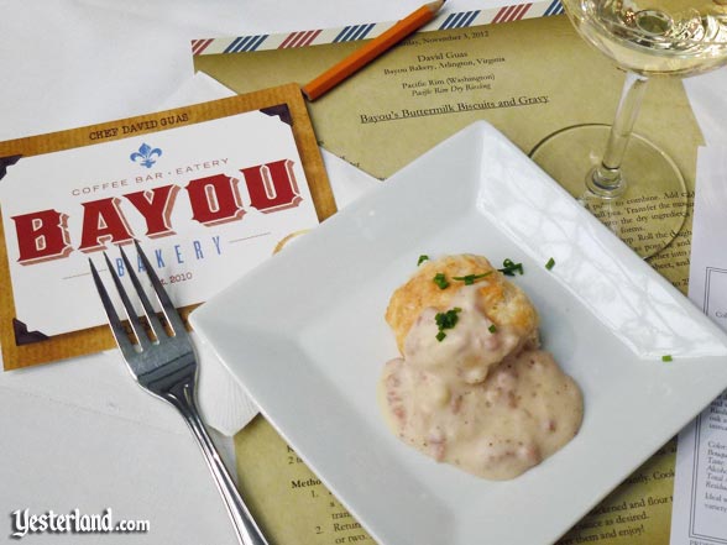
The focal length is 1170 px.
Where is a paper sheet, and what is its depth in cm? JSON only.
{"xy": [403, 147], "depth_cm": 58.5}
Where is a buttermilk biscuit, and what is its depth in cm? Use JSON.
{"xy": [439, 299], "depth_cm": 49.6}
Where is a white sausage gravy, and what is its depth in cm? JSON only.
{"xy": [477, 394], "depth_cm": 49.1}
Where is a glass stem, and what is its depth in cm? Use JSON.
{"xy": [618, 140], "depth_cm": 55.1}
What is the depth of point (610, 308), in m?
0.518
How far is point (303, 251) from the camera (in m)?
0.525
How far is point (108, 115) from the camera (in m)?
0.592
